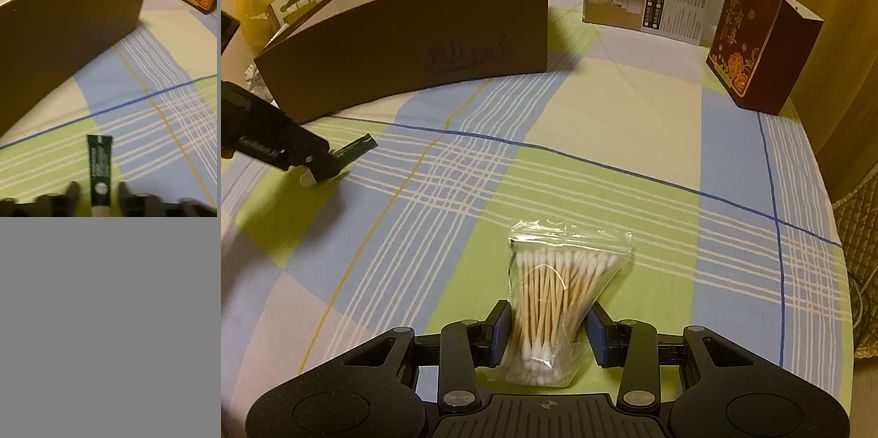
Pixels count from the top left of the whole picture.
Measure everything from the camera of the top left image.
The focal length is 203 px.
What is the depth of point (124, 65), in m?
0.232
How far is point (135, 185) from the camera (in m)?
0.171
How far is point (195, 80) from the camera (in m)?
0.236
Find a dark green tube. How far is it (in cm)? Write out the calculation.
Location: (99, 166)
Opposite edges: (90, 180), (111, 180)
Apparent size = 111 - 90 = 21 px
Physical size: about 1.8 cm
Distance = focal length * physical size / apparent size = 203 * 1.8 / 21 = 17.4 cm
